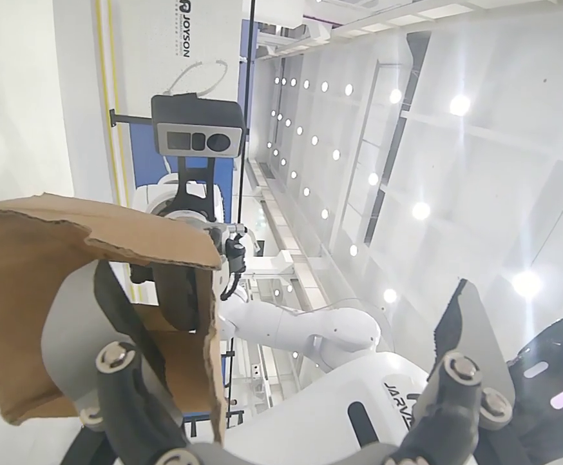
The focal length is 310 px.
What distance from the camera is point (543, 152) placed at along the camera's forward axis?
12.296 feet

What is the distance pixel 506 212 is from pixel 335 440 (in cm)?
485.9

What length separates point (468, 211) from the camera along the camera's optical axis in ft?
15.06

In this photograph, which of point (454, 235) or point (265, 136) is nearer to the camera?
point (454, 235)

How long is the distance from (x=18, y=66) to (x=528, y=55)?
545.2 cm

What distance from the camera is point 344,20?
21.786 feet

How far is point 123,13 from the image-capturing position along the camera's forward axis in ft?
7.92

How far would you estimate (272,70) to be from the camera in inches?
349.03

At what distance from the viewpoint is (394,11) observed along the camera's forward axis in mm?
5362

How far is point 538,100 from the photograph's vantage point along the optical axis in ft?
12.53

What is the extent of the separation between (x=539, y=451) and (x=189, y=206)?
1.888ft

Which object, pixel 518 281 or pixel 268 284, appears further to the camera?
pixel 268 284

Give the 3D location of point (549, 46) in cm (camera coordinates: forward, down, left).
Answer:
(372.6, -236.7, -336.4)

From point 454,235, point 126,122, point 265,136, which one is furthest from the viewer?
point 265,136

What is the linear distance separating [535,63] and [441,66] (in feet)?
4.97

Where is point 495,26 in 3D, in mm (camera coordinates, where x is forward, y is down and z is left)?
(4341, -2945, -3036)

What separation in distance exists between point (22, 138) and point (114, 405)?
516mm

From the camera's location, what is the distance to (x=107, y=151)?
2785 millimetres

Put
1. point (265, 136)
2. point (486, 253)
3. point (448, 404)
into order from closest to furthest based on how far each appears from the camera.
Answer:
point (448, 404)
point (486, 253)
point (265, 136)

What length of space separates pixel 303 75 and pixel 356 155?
11.103 feet

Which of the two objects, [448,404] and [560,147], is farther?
[560,147]

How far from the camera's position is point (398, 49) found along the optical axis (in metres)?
6.03

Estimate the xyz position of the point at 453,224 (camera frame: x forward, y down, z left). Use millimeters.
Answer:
(4799, -135, -2742)
